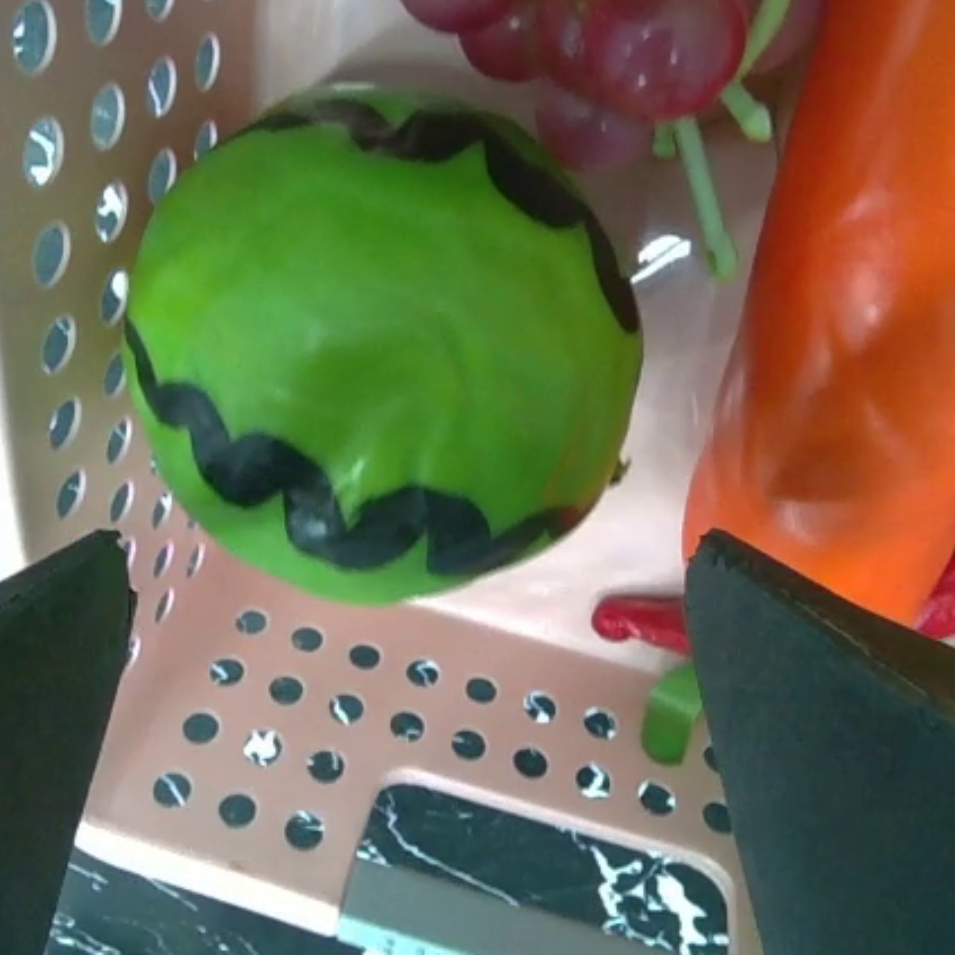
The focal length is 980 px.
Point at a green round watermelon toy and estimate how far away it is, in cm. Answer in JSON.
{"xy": [384, 323], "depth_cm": 12.4}
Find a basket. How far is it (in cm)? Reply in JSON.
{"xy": [186, 1], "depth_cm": 14.9}
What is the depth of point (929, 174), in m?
0.120
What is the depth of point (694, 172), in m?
0.137
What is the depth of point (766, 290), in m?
0.143
